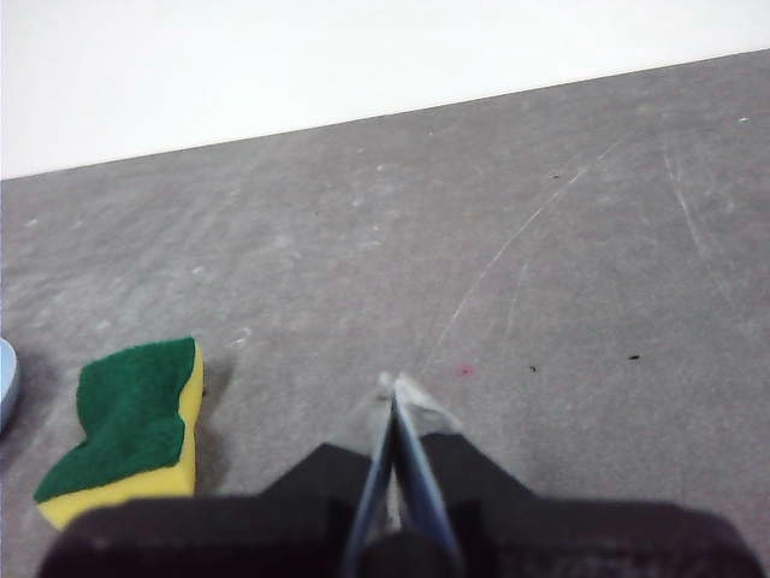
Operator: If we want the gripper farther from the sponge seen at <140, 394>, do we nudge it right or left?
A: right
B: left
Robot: A
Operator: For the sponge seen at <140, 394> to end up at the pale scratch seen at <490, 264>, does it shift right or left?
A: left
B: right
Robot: B
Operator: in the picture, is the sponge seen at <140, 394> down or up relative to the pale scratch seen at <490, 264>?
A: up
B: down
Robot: B
